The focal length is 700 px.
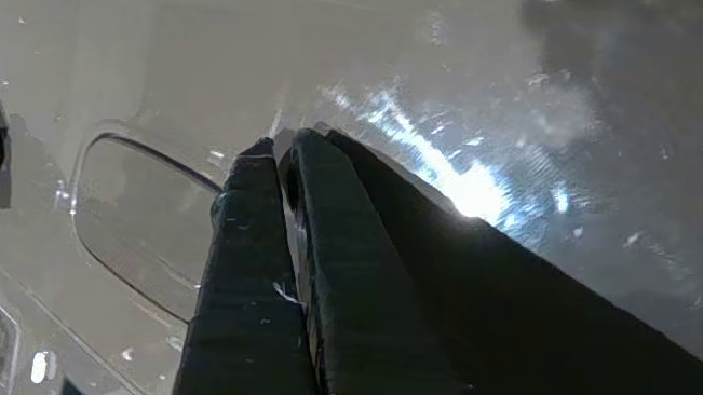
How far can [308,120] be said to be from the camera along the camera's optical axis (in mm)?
157

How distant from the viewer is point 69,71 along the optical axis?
20.2 centimetres

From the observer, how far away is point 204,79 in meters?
0.175

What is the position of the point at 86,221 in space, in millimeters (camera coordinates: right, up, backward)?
(-76, -7, -193)

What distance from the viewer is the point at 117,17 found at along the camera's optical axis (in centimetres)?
19.4

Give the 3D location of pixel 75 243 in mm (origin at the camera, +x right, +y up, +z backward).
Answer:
(-80, -14, -195)

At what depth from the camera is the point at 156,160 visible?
181 mm

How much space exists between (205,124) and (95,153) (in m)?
0.042

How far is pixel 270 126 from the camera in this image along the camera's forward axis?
16.3 cm

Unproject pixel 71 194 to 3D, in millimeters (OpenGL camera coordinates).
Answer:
(-82, 1, -196)

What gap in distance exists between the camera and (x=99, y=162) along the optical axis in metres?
0.192

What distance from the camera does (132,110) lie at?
0.617 feet

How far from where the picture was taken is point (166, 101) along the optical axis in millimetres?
181

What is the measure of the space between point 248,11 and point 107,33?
52 millimetres
